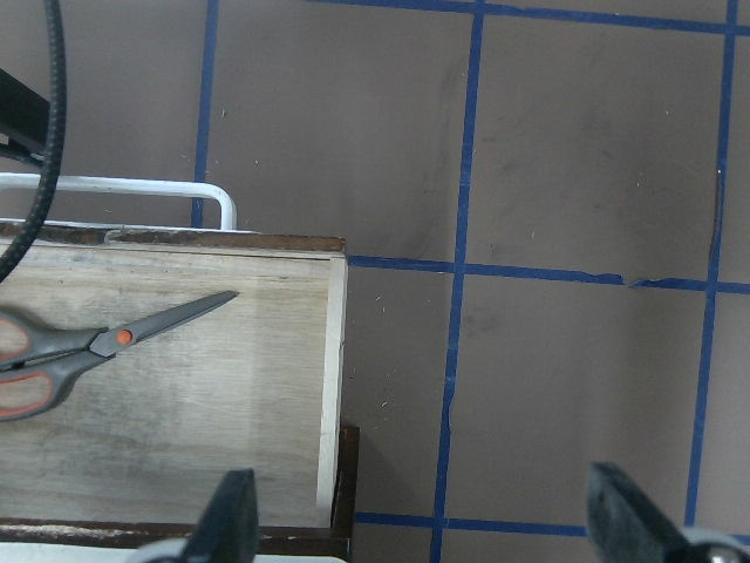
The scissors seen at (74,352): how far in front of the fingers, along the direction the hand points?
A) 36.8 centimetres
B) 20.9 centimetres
B) 20.9 centimetres

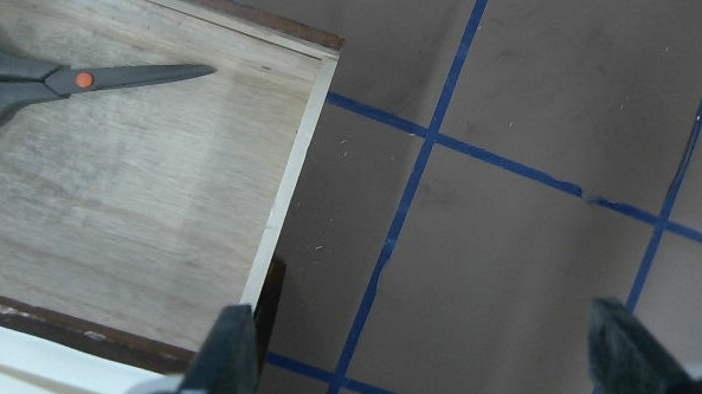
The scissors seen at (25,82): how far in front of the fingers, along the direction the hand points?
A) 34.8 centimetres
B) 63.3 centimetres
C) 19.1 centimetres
C) 19.1 centimetres

